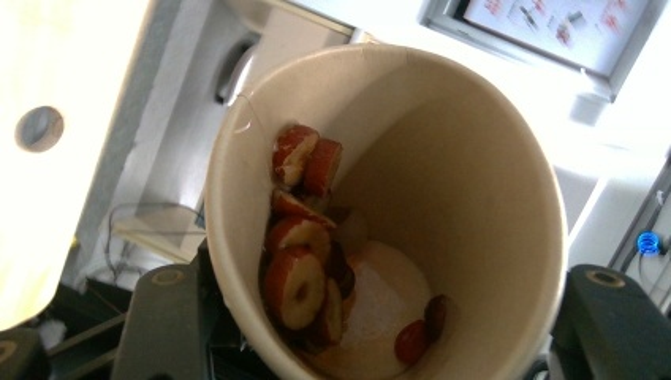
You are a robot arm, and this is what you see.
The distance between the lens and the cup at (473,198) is 102 mm.
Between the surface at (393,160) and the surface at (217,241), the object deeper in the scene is the surface at (393,160).
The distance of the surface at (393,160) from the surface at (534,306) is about 77 mm.
